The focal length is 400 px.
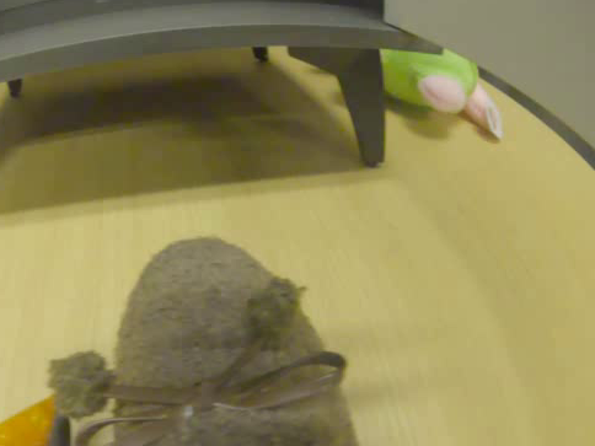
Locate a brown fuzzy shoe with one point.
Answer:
[221,375]

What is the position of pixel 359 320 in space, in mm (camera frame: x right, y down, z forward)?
(33, 51, 191)

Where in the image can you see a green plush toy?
(441, 82)

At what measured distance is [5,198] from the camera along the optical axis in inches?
8.89

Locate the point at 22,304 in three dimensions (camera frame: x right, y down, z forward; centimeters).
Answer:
(-13.6, 4.8, 16.5)

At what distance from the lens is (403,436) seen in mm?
146

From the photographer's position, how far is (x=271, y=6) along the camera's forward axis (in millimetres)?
217

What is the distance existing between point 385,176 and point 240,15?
16.7 centimetres

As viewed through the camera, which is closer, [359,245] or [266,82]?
[359,245]

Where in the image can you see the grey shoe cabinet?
(103,25)

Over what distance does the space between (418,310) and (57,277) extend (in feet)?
0.637

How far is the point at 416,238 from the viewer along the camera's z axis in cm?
25.0

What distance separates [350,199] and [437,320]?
111 millimetres

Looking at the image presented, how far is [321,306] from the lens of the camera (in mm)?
196

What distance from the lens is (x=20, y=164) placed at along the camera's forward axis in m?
0.258

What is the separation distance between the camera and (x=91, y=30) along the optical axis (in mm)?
166

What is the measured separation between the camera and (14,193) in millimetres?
231

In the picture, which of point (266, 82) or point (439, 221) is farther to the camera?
point (266, 82)

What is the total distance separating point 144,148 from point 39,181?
86 mm
